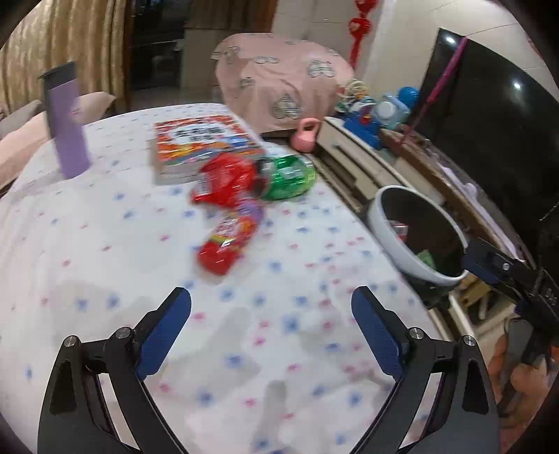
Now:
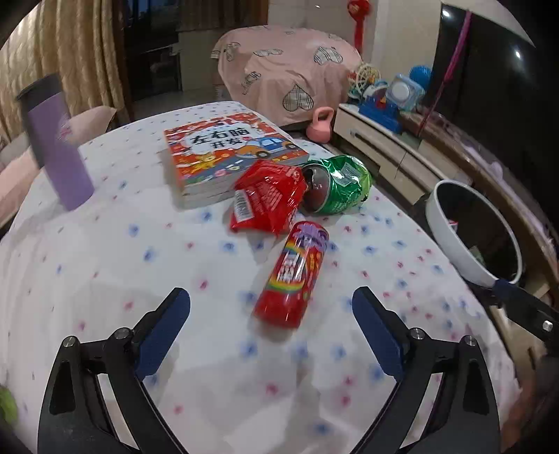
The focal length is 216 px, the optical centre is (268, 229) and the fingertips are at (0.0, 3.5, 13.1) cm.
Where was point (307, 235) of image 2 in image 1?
[245, 208]
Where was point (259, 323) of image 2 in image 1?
[198, 268]
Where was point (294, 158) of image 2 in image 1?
[254, 154]
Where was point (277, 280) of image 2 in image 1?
[215, 235]
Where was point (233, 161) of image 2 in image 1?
[205, 152]
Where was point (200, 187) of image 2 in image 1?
[174, 168]
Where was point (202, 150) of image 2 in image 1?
[182, 142]
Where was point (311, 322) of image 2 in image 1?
[240, 273]
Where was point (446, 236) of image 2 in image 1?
[383, 231]
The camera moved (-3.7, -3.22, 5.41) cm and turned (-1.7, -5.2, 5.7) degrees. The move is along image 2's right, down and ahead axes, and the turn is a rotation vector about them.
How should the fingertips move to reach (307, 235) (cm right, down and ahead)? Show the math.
Same point in image 1: (245, 208)
Lens distortion: small
With the camera's turn undone = (245, 208) rotated by (1.7, 5.2, -5.7) degrees = (262, 203)
Shift in x = 262 - 307 = -45 px
Pixels from centre = 262 - 268 = -6 px
Depth = (focal length * move right - pixels from centre * move ahead) / shift = (216 * (-3.7) - (-6) * 5.41) / (-45) = (-799.2 - (-32.46)) / (-45) = -766.74 / (-45) = 17.0 cm
Right of the camera = (x - centre x) * depth / focal length = (307 - 268) * 17.0 / 216 = 3.1 cm
Down from the camera = (y - centre y) * depth / focal length = (235 - 229) * 17.0 / 216 = 0.5 cm
From the fingertips = (right, down, depth) - fingertips = (3.1, 0.5, 17.0) - (0.0, 3.5, 13.1) = (3.1, -3.0, 3.9) cm
Between the fingers? no
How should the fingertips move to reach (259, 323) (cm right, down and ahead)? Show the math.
Same point in image 1: (198, 268)
Lens distortion: small
With the camera's turn undone = (198, 268) rotated by (1.7, 5.2, -5.7) degrees = (223, 266)
Shift in y = 266 - 323 = -57 px
Pixels from centre = 266 - 229 = 37 px
Depth = (focal length * move down - pixels from centre * move ahead) / shift = (216 * (-3.22) - 37 * 5.41) / (-57) = (-695.52 - 200.17) / (-57) = -895.69 / (-57) = 15.7 cm
Right of the camera: about -0.8 cm
Down from the camera: about 7.3 cm
From the fingertips = (right, down, depth) - fingertips = (-0.8, 7.3, 15.7) - (0.0, 3.5, 13.1) = (-0.8, 3.8, 2.6) cm
Between the fingers? no
